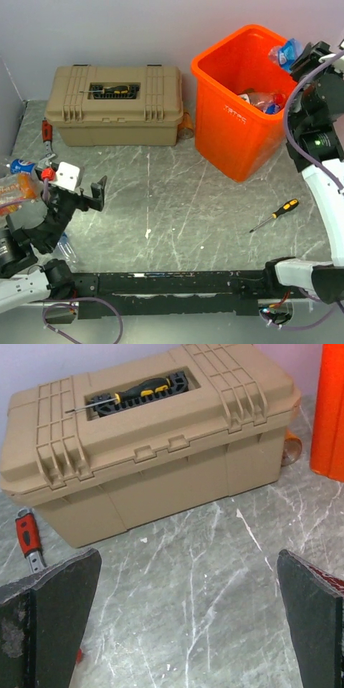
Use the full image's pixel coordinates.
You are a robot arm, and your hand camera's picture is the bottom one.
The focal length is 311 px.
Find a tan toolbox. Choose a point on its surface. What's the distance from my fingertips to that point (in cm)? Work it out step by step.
Where the fingertips would meet: pixel (187, 554), depth ≈ 14.9 cm
Tan toolbox: pixel (142, 444), depth ≈ 42.5 cm
Forward = object depth − fingertip depth = 42.5 − 14.9 = 27.6 cm
Right of the fingertips ≈ -7.4 cm
Down from the fingertips ≈ -11.8 cm
Distance = √(forward² + right² + down²) = √(27.6² + (-7.4)² + (-11.8)²) = 30.9 cm
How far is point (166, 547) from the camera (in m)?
0.543
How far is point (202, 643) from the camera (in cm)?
43.2
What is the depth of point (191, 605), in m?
0.470
